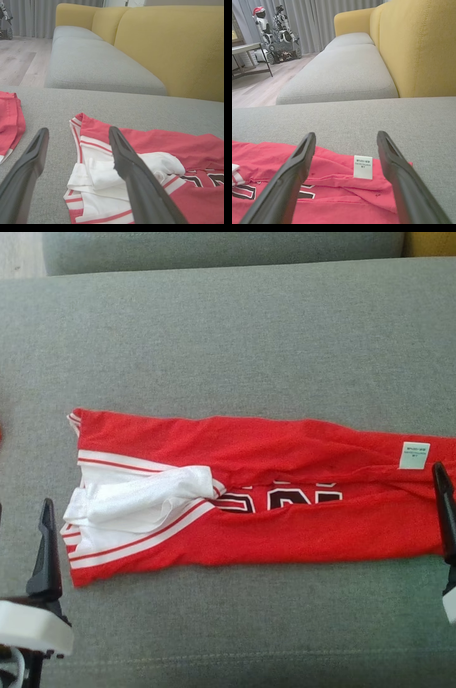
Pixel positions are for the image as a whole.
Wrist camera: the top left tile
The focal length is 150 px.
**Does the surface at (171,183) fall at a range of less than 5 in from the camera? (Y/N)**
N

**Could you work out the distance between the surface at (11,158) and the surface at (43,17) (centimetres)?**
Just about 373.5 cm.

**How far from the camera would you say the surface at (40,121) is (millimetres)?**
It's 282 mm away.

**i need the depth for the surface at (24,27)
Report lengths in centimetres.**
Somewhere near 298.1 cm.

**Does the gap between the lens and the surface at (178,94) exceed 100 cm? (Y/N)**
N

